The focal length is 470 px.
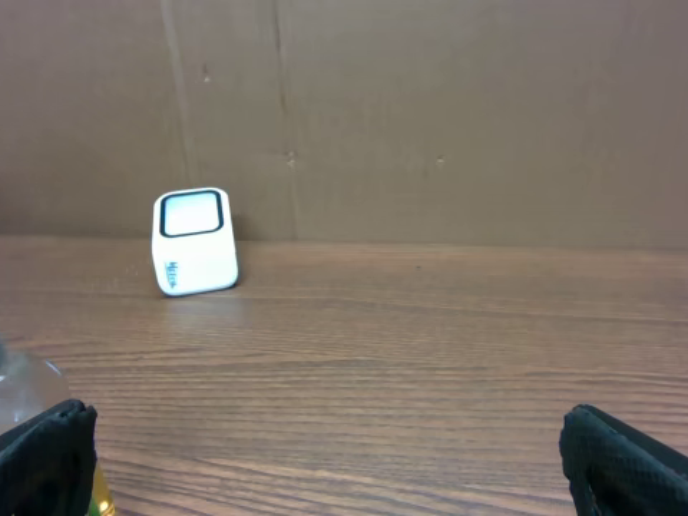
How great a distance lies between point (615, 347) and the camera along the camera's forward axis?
0.41 meters

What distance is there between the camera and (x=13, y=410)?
194 millimetres

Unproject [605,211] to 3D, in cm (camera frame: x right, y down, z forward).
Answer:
(32.5, -5.8, 57.7)

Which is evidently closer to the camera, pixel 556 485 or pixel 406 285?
pixel 556 485

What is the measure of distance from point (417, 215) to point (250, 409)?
0.35 metres

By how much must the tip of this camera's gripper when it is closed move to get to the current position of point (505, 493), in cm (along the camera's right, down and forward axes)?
(10.0, 11.1, 19.0)

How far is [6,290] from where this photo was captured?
0.56 m

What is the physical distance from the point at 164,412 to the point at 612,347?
0.38 metres

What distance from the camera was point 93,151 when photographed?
0.66m

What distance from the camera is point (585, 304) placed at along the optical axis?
18.78 inches

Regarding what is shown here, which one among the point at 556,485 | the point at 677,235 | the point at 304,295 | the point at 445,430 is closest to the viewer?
the point at 556,485

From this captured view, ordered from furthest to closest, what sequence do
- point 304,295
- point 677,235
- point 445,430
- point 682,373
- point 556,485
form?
point 677,235
point 304,295
point 682,373
point 445,430
point 556,485

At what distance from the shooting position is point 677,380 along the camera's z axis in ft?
1.22

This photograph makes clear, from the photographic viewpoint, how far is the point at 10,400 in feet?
0.64

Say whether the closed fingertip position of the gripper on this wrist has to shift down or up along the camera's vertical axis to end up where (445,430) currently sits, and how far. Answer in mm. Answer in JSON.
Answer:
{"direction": "down", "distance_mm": 89}

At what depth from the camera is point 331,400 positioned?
1.204 ft

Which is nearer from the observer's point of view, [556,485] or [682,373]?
[556,485]

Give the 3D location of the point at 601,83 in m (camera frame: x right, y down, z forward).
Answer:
(0.289, -0.195, 0.519)

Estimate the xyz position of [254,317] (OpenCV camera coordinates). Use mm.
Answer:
(-93, 62, 483)

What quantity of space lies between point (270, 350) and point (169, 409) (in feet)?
0.33

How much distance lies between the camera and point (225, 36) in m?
0.56

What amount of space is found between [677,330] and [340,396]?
1.051 ft

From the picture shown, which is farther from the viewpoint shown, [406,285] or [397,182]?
[397,182]

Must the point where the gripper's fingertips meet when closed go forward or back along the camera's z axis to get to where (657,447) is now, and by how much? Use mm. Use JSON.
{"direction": "back", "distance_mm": 22}

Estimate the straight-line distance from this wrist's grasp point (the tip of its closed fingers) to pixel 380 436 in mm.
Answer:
256

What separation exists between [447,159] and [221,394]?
38.7 cm

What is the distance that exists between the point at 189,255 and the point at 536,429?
376mm
